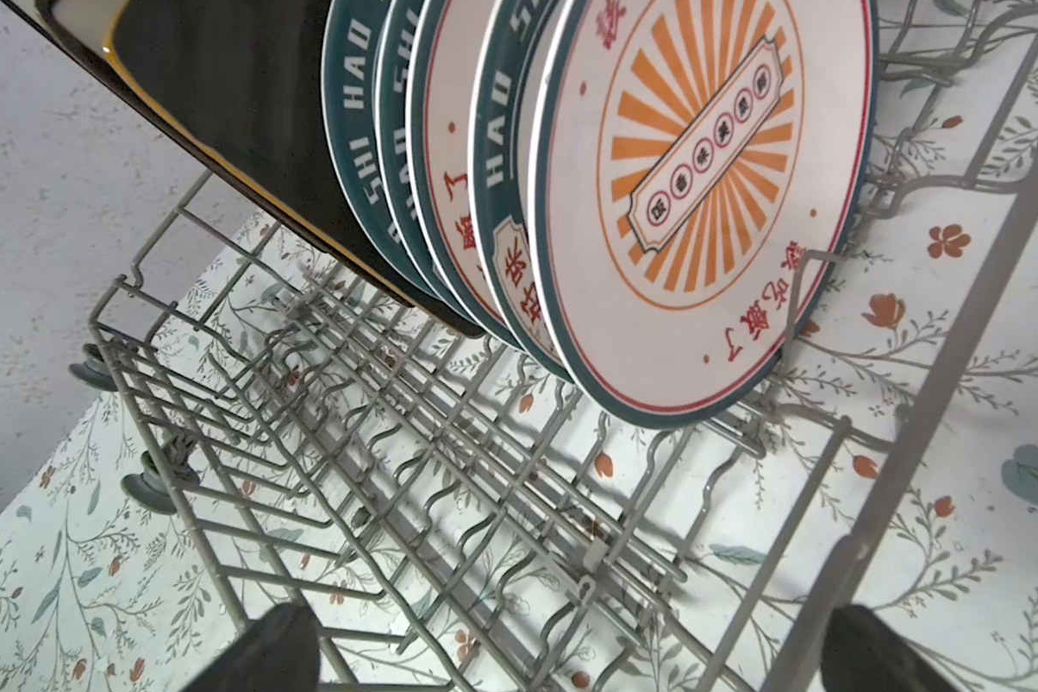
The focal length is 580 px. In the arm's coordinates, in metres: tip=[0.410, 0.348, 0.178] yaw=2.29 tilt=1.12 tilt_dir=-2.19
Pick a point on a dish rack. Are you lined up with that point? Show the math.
Dish rack: pixel (384, 474)
Spot straight below the gripper: (748, 686)
Error right in the image ≈ -0.183 m
Error up in the image ≈ 0.101 m
Image right, in the arm's axes = (cos(yaw), sin(yaw)) = (cos(2.29), sin(2.29)) = (-0.659, 0.752)
Image up, in the arm's axes = (-sin(yaw), cos(yaw)) = (-0.752, -0.659)
Move = error right * image right + error up * image up = -0.183 * (-0.659, 0.752) + 0.101 * (-0.752, -0.659) = (0.045, -0.204) m
Target = tip + move = (0.410, 0.348) + (0.045, -0.204) = (0.455, 0.144) m
Length of the move = sqrt(0.045^2 + (-0.204)^2) = 0.209 m
Lined up (within 0.02 m)? 0.209 >= 0.02, so no
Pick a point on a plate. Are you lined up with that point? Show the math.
Plate: pixel (701, 129)
Spot straight below the gripper: (748, 686)
Error right in the image ≈ 0.031 m, ignoring height (the point only appears left of the landing spot because of the viewpoint)
Error up in the image ≈ 0.147 m
Image right, in the arm's axes = (cos(yaw), sin(yaw)) = (cos(2.29), sin(2.29)) = (-0.659, 0.752)
Image up, in the arm's axes = (-sin(yaw), cos(yaw)) = (-0.752, -0.659)
Move = error right * image right + error up * image up = 0.031 * (-0.659, 0.752) + 0.147 * (-0.752, -0.659) = (-0.131, -0.074) m
Target = tip + move = (0.410, 0.348) + (-0.131, -0.074) = (0.279, 0.274) m
Length of the move = sqrt((-0.131)^2 + (-0.074)^2) = 0.150 m
Lined up (within 0.02 m)? 0.150 >= 0.02, so no
